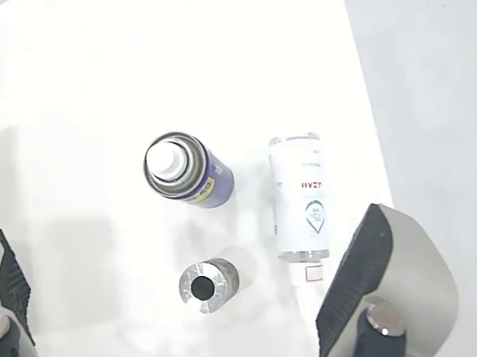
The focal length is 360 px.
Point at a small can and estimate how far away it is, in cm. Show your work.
Pixel: (180, 166)
Edges: (165, 196), (209, 150)
Apparent span = √((209 - 165)² + (196 - 150)²) = 64 px
Actual span ≈ 4.1 cm
Distance = focal length × actual span / apparent span = 360 × 4.1 / 64 = 23.1 cm
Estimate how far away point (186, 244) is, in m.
0.32
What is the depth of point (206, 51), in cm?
32.9
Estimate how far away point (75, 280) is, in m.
0.35
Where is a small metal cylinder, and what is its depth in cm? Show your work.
Pixel: (209, 283)
Edges: (191, 265), (225, 302)
Apparent span = √((225 - 191)² + (302 - 265)²) = 50 px
Actual span ≈ 3.6 cm
Distance = focal length × actual span / apparent span = 360 × 3.6 / 50 = 25.9 cm
